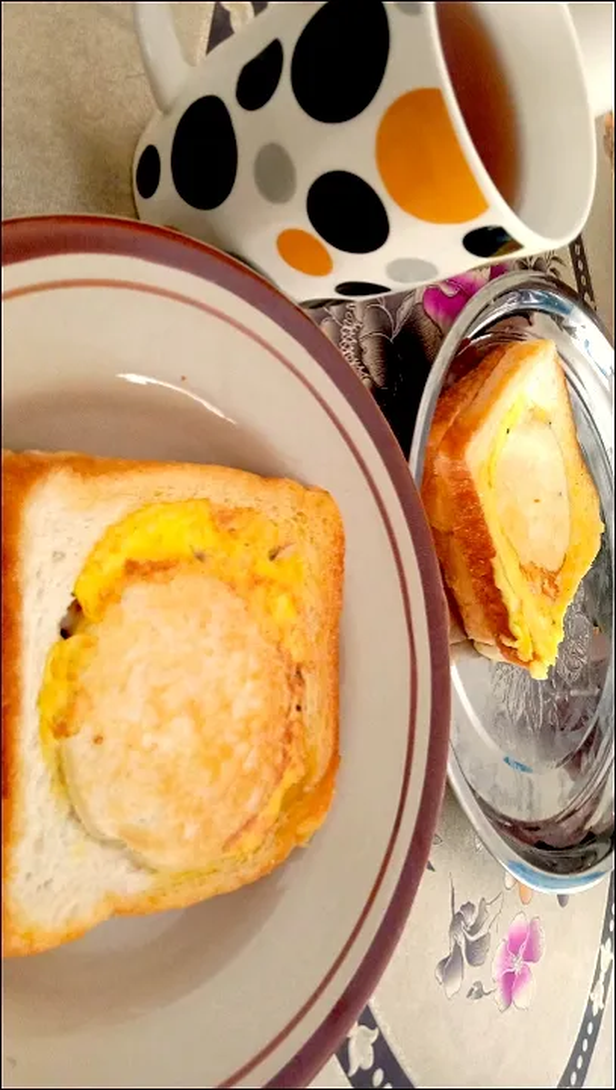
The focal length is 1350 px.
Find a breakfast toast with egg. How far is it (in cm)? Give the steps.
Position in the image: (510, 501)
Endpoints: (504, 347), (519, 665)
Span in the image = sqrt((519 - 504)^2 + (665 - 347)^2) = 318 px
True span ≈ 9.9 cm
Depth = focal length * true span / span in the image = 1350 * 9.9 / 318 = 42.0 cm
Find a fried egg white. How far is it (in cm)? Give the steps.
Position in the image: (182, 685)
Endpoints: (167, 869), (197, 500)
Span in the image = sqrt((197 - 167)^2 + (869 - 500)^2) = 370 px
True span ≈ 8.5 cm
Depth = focal length * true span / span in the image = 1350 * 8.5 / 370 = 31.0 cm
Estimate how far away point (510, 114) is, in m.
0.315
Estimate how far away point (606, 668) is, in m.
0.503
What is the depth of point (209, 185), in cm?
30.9
